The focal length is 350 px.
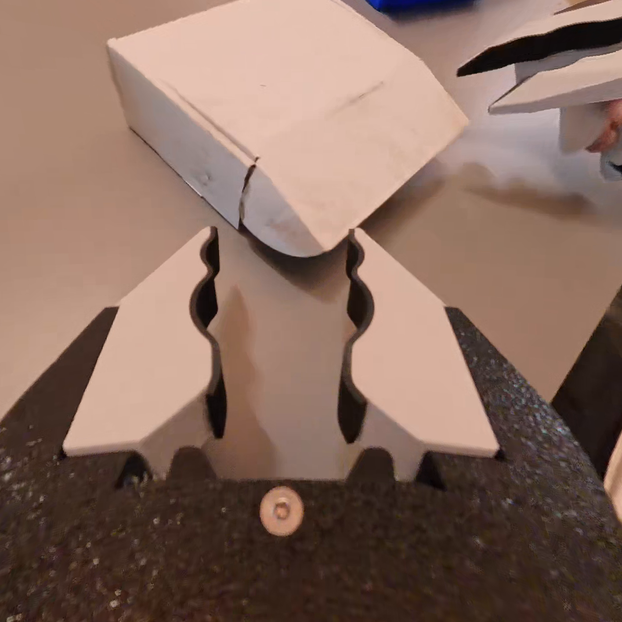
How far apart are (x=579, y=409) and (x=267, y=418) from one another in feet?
0.81

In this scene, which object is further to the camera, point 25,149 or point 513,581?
point 25,149

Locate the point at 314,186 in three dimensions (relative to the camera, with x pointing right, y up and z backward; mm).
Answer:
(1, 59, -159)

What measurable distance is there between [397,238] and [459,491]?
184 millimetres

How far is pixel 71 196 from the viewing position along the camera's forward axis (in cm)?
17.8

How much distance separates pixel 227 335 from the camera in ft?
0.58

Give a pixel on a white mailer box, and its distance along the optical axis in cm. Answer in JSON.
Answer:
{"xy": [264, 75], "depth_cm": 16.9}

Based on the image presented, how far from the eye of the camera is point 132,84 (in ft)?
0.54

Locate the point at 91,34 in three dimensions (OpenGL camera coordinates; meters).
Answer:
(-0.160, 0.202, -0.222)

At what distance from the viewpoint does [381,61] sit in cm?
19.8

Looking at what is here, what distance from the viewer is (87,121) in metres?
0.20

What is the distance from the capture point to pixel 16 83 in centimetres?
19.2

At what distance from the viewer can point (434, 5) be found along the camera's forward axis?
0.36 m

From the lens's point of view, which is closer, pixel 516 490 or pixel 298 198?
pixel 516 490

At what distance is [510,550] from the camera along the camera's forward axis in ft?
0.17

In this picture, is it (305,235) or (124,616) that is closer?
(124,616)

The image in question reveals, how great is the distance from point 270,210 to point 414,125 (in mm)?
104

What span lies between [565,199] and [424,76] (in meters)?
0.16
